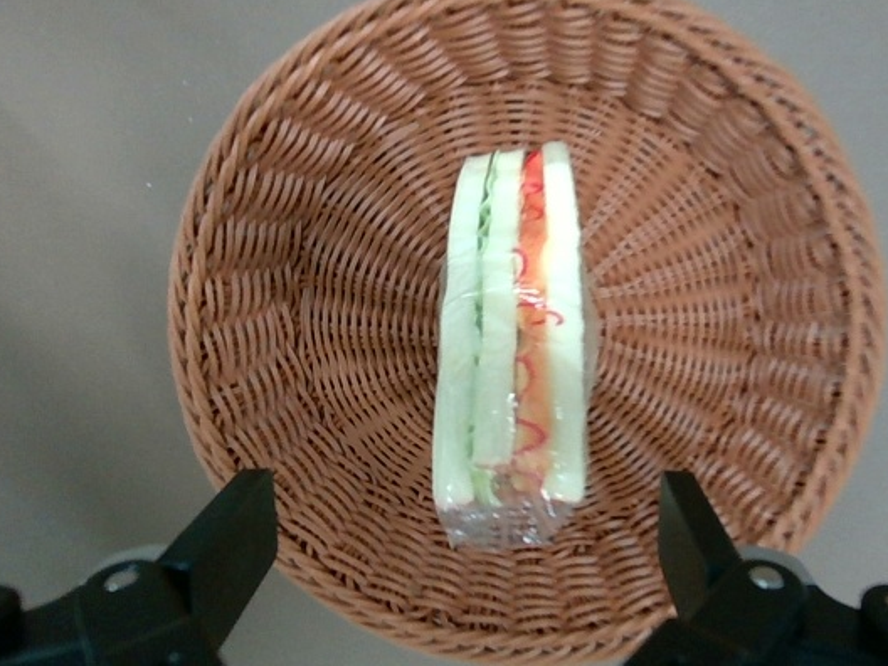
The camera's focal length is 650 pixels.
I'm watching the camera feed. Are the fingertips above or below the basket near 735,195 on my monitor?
The fingertips appear below the basket near 735,195 in the picture.
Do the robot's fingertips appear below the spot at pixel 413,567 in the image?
No.
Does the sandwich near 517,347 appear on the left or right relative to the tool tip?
For the sandwich near 517,347, it's right.
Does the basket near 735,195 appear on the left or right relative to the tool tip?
For the basket near 735,195, it's right.
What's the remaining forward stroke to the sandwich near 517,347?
Estimated 0.055 m.
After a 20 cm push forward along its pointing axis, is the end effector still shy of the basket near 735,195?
No.
